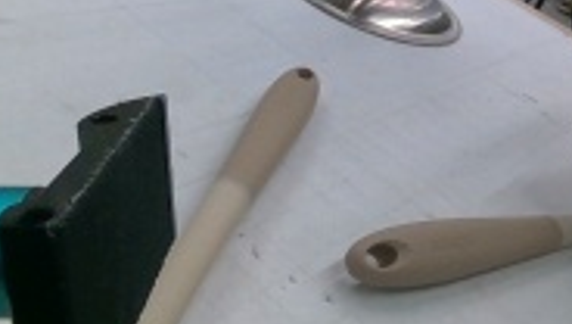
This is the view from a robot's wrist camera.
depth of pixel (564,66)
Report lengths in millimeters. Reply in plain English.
The distance from the camera to pixel (564,66) is 522 mm.

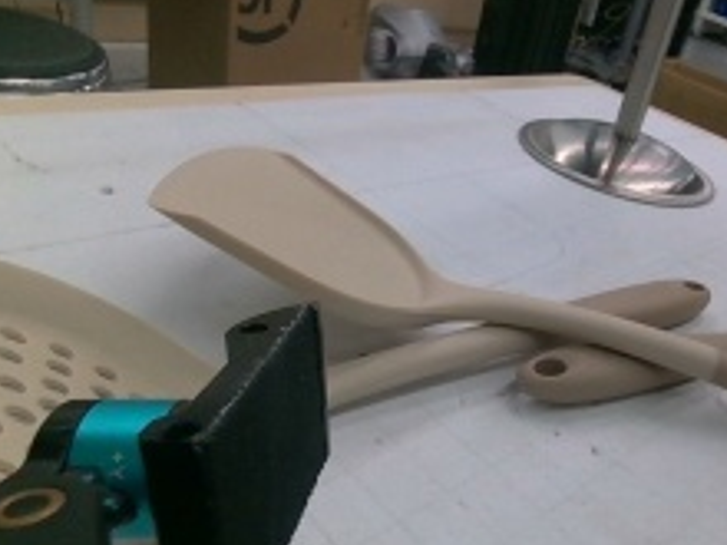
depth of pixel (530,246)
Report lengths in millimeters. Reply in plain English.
The distance from the camera to pixel (530,246) is 368 mm.

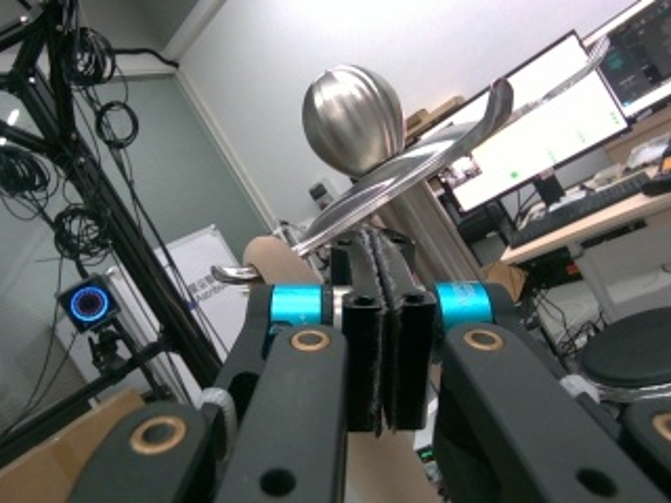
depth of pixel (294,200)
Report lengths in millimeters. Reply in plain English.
The distance from the camera to pixel (294,200) is 3745 mm.

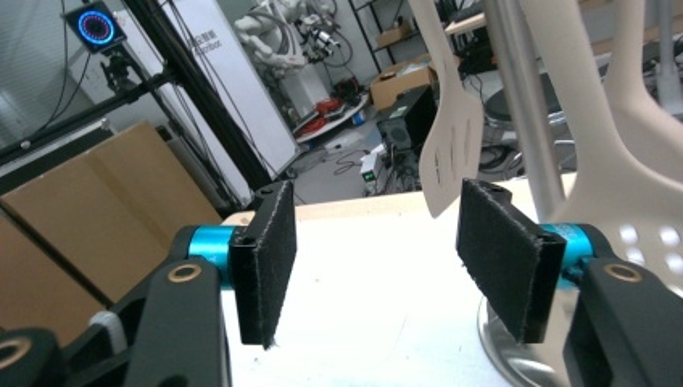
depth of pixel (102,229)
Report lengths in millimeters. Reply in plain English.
The distance from the camera to pixel (102,229) is 1753 mm.

